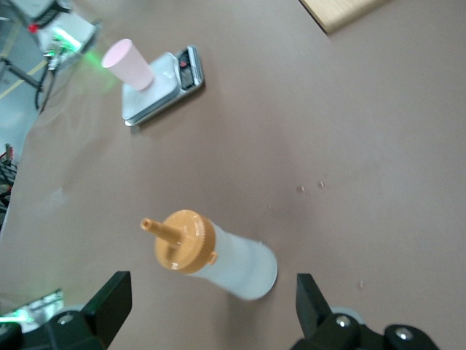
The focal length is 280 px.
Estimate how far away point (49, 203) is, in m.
0.669
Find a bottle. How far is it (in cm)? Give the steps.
Pixel: (191, 247)
Opposite edges: (198, 276), (218, 226)
Span in the image = √((218 - 198)² + (276 - 226)²) = 54 px
Physical span ≈ 4.7 cm
Distance = focal length · physical span / span in the image = 280 · 4.7 / 54 = 24.4 cm
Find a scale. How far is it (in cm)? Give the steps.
Pixel: (178, 73)
Opposite edges: (122, 107), (200, 60)
Span in the image = √((200 - 122)² + (107 - 60)²) = 91 px
Physical span ≈ 20.1 cm
Distance = focal length · physical span / span in the image = 280 · 20.1 / 91 = 61.8 cm
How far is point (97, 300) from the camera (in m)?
0.119
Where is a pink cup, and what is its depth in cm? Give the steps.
Pixel: (121, 60)
Opposite edges: (118, 77), (140, 55)
Span in the image = √((140 - 118)² + (77 - 55)²) = 31 px
Physical span ≈ 6.6 cm
Distance = focal length · physical span / span in the image = 280 · 6.6 / 31 = 59.6 cm
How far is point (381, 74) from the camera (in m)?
0.401
